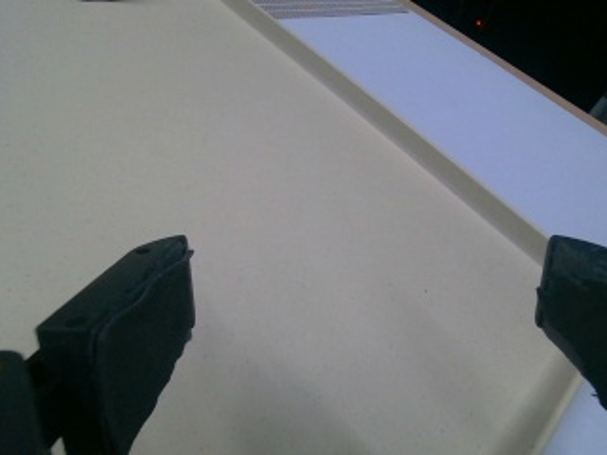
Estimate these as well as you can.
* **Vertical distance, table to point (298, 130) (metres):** 0.000
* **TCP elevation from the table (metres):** 0.048
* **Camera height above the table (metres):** 0.127
